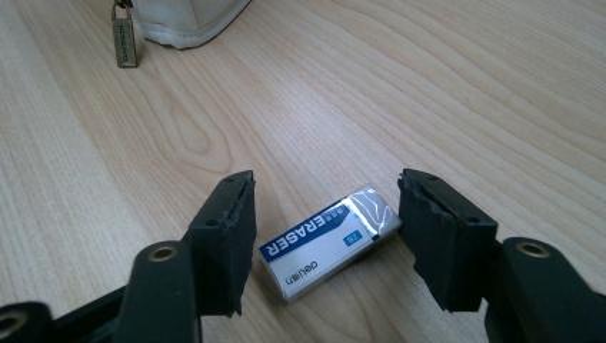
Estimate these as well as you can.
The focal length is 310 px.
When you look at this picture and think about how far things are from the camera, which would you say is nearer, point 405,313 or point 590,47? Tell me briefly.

Weighing point 405,313 against point 590,47 for camera distance, the nearer is point 405,313.

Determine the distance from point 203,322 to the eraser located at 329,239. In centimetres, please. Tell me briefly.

Measured point to point, point 203,322 and the eraser located at 329,239 are 4.4 centimetres apart.

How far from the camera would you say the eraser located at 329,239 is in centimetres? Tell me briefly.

The estimated depth of the eraser located at 329,239 from the camera is 9.4 centimetres.

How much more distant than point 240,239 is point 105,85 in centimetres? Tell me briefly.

Point 105,85 is more remote from the camera than point 240,239 by 7.3 centimetres.

